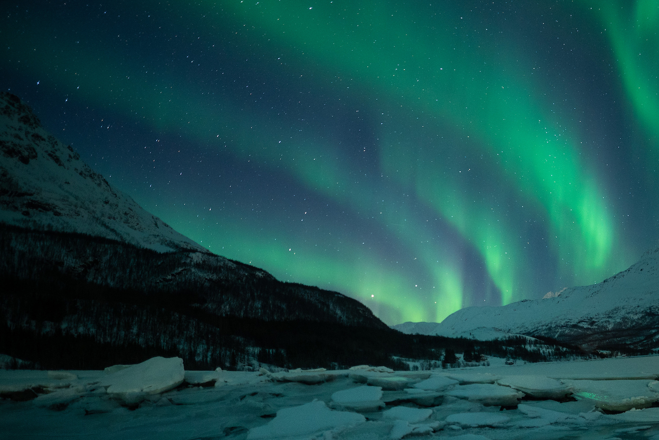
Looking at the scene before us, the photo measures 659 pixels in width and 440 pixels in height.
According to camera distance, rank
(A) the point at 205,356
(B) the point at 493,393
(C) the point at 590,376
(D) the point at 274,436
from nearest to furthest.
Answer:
(D) the point at 274,436 → (B) the point at 493,393 → (C) the point at 590,376 → (A) the point at 205,356

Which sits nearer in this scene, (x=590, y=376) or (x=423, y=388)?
(x=423, y=388)

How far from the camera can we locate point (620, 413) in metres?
10.9

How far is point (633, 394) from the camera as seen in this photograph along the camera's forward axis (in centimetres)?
1248

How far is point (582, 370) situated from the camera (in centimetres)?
3120

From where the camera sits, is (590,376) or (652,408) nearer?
(652,408)

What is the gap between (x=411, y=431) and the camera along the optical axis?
9.08m

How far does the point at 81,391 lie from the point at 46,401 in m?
1.10

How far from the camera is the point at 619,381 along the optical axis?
15859mm

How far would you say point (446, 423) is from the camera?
10.0 m

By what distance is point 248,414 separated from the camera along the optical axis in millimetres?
11320

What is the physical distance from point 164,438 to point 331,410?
15.4ft

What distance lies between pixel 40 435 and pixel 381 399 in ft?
32.0

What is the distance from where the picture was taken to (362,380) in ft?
55.2

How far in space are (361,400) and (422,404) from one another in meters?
2.17

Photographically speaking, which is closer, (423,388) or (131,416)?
(131,416)

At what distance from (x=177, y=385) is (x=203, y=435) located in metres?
5.54

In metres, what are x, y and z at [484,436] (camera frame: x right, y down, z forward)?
(3.59, 5.03, 8.62)

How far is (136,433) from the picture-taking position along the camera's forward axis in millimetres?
9461

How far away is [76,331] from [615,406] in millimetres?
88831

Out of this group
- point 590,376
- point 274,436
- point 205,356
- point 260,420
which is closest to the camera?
point 274,436

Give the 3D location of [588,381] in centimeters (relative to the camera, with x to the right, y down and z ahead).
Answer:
(1118, 695, 1606)

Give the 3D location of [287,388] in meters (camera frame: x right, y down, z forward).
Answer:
(-1.75, 7.00, 15.48)
